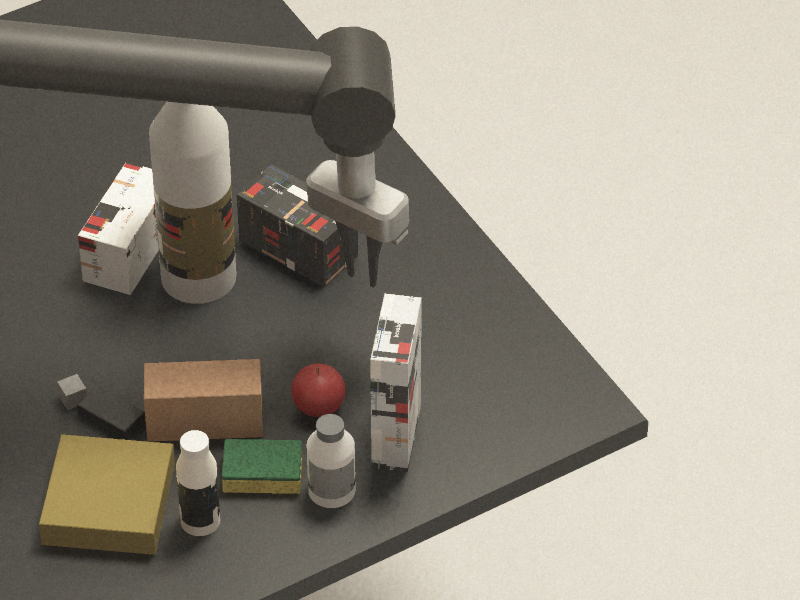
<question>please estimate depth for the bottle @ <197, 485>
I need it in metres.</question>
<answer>approximately 3.23 m</answer>
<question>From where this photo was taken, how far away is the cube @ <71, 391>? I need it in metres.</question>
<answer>approximately 3.41 m</answer>
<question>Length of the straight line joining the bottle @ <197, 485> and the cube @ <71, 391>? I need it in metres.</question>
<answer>approximately 0.25 m</answer>
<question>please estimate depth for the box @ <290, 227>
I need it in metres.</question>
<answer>approximately 3.52 m</answer>
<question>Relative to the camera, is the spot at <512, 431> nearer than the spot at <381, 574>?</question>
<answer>yep</answer>
